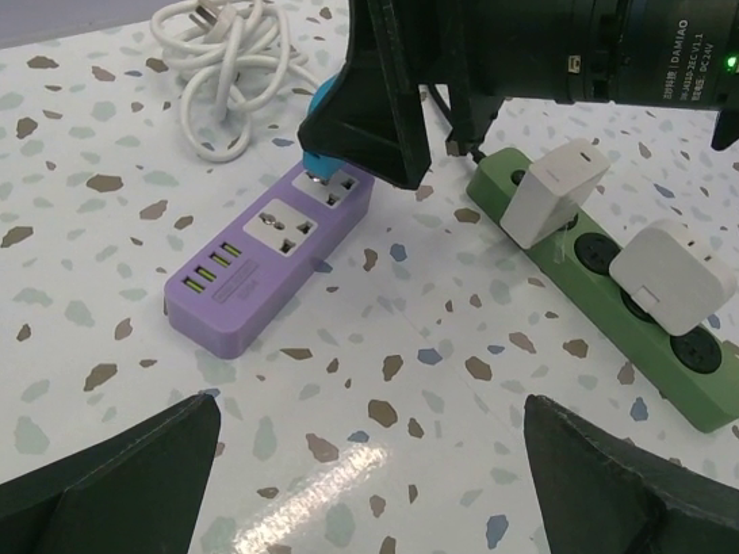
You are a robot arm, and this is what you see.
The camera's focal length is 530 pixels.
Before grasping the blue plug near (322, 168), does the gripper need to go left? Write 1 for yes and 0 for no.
1
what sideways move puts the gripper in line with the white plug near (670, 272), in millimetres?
174 millimetres right or so.
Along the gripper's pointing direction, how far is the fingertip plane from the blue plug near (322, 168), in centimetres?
Approx. 19.2 centimetres.
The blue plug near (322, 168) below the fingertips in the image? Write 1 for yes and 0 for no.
0.
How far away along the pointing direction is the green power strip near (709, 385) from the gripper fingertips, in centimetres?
Around 10.9 centimetres forward.
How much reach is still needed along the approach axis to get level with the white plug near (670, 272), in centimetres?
Close to 15.1 centimetres.
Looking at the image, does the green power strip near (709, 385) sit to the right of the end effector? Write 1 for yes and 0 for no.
1
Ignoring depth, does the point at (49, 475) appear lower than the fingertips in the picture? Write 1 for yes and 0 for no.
1.
